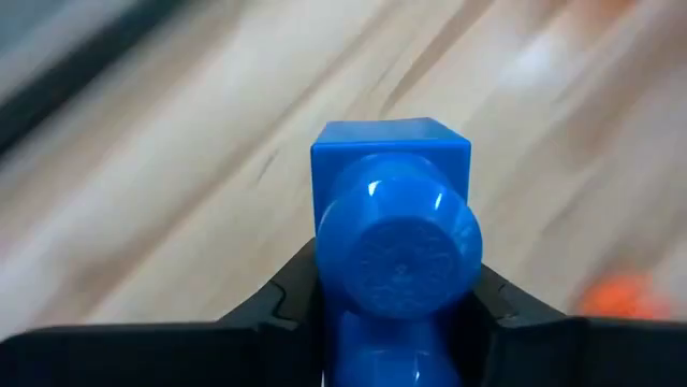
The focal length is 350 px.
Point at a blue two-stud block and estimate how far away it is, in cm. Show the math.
Position in the image: (399, 237)
Edges: (317, 257), (481, 249)
Apparent size = sqrt((481 - 317)^2 + (257 - 249)^2) = 164 px
Real size ≈ 3.1 cm
Depth = focal length * real size / apparent size = 350 * 3.1 / 164 = 6.6 cm
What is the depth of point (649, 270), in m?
0.245
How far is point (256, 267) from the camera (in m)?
0.211
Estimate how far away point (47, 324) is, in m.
0.193
